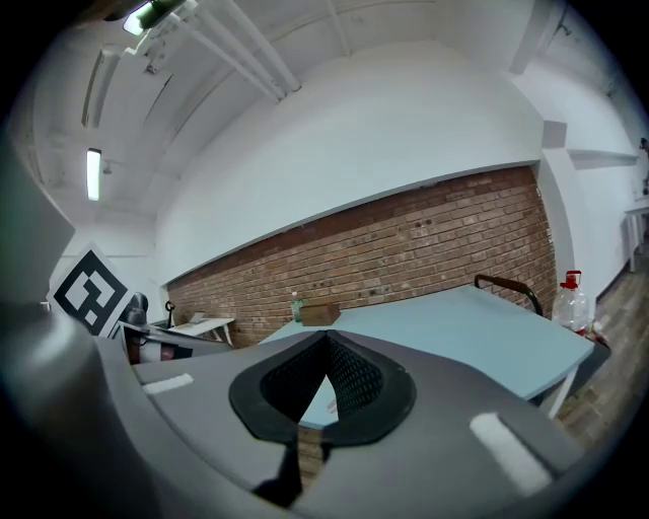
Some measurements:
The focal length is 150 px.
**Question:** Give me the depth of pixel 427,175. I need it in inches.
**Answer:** 27.2 inches

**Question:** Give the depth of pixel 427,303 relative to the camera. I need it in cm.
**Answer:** 70.3 centimetres

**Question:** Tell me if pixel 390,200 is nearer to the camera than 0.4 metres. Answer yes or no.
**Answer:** No

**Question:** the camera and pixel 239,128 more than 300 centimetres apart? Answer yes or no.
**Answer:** No

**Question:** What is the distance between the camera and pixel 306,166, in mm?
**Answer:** 947 millimetres

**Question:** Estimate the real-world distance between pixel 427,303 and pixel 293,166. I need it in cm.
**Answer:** 120.6 centimetres

